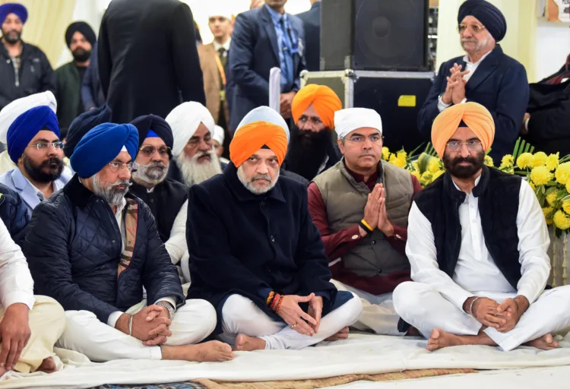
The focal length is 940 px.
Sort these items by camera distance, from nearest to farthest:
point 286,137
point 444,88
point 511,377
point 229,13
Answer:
point 511,377 → point 286,137 → point 444,88 → point 229,13

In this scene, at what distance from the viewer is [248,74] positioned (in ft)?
23.4

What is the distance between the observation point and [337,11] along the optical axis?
21.0ft

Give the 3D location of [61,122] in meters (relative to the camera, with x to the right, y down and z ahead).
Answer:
(-2.00, -0.64, 8.43)

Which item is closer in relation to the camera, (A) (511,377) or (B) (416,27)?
(A) (511,377)

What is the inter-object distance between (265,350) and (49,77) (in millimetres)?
4856

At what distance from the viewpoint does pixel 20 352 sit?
361 cm

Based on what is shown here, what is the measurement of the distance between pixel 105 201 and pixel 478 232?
1784 mm

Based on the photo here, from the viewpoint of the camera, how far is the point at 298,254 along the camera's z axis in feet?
15.2

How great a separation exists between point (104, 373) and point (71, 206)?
0.83m

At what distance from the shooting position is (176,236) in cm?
505

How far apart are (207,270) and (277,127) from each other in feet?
2.58

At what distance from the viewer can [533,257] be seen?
4.43m

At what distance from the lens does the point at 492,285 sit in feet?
14.9

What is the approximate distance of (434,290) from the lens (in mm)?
4430

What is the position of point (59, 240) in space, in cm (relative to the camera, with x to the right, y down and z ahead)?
(-97, 20, 405)

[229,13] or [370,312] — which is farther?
[229,13]

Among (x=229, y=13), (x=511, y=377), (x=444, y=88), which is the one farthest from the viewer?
(x=229, y=13)

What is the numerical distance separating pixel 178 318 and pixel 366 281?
123cm

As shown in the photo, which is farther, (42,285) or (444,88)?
(444,88)

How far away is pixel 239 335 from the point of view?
14.1 ft

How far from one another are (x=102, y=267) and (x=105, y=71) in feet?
7.88

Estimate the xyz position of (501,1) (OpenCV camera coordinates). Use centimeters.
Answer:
(165, -147, 714)
